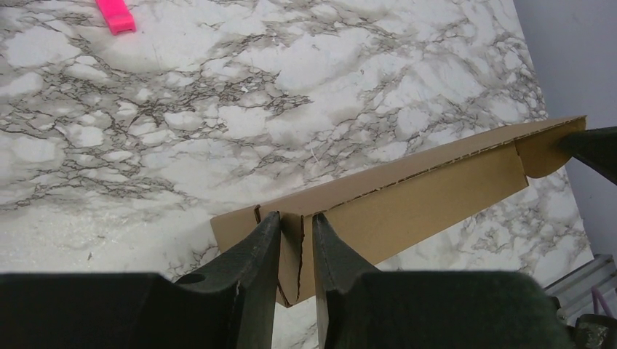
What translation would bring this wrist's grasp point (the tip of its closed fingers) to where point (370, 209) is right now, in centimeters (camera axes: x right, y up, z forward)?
(4.7, -0.2, 6.5)

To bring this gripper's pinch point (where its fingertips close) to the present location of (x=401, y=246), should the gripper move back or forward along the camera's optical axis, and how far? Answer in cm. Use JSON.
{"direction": "forward", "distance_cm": 7.1}

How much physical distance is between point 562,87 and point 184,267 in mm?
805

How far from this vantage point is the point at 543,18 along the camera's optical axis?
0.674 metres

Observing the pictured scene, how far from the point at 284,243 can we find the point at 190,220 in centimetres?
22.0

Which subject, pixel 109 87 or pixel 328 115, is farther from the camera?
pixel 328 115

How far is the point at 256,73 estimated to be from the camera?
0.398 metres

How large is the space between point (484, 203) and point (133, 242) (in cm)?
32.8

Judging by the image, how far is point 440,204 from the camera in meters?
0.242

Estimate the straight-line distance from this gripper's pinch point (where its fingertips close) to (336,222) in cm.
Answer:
5.7

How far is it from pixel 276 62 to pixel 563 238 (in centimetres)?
63.2

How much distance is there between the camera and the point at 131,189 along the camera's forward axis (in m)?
0.318

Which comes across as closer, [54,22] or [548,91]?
[54,22]

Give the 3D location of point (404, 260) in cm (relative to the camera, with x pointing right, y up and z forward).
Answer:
(13.0, -11.6, 44.2)

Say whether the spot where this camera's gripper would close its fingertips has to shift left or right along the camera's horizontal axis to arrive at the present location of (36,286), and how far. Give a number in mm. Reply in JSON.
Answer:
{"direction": "left", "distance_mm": 22}

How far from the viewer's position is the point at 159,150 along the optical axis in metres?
0.335

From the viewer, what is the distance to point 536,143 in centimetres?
27.7

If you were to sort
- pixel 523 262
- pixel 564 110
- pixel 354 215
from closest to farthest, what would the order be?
pixel 354 215
pixel 523 262
pixel 564 110

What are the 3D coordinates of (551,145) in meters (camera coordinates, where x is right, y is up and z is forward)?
(0.207, 0.028, 0.270)

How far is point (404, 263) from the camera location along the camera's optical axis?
44.1cm

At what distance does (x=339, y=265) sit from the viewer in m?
0.084

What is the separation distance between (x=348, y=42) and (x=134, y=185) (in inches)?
13.74

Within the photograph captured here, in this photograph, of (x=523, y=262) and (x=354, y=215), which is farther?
(x=523, y=262)

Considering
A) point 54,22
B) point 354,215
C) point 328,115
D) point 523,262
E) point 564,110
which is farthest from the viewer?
point 564,110

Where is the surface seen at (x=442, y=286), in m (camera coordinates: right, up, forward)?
(0.014, -0.011, 0.033)

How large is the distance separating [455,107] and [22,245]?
59.8 centimetres

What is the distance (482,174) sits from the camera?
266 millimetres
